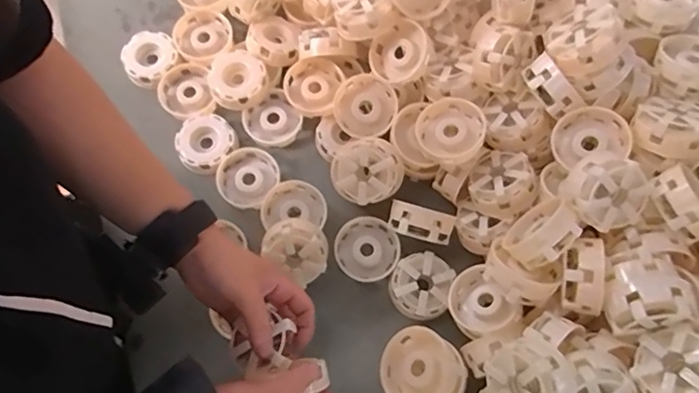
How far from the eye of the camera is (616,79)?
49.4 cm

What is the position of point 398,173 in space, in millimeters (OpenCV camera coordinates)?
(49, -23, 532)

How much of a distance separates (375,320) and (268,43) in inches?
13.11

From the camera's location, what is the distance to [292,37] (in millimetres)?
625

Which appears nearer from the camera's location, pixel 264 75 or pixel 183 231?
pixel 183 231

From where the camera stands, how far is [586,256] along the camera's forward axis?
17.66 inches

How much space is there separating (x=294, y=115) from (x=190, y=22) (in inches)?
6.86

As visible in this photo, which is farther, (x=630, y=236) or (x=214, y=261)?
(x=630, y=236)

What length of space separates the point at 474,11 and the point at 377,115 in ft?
0.52

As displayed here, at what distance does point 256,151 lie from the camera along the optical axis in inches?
23.26

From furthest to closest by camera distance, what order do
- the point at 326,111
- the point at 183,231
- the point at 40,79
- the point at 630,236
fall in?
the point at 326,111 → the point at 630,236 → the point at 183,231 → the point at 40,79

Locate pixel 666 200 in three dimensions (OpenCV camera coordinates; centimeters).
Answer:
(27.3, 0.3, 44.9)

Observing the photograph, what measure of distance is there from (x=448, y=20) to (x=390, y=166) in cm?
17.7

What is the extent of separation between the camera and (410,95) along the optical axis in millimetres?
607

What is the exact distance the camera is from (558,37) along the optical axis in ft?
1.64

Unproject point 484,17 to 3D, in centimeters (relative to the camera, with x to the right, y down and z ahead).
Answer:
(14.5, -19.2, 56.0)

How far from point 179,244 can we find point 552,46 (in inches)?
15.22

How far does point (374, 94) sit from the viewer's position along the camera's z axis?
0.57 meters

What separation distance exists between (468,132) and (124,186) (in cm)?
32.5

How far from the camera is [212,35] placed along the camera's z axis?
627 millimetres

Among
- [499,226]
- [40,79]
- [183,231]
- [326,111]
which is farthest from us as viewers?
[326,111]

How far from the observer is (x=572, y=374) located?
40.5cm
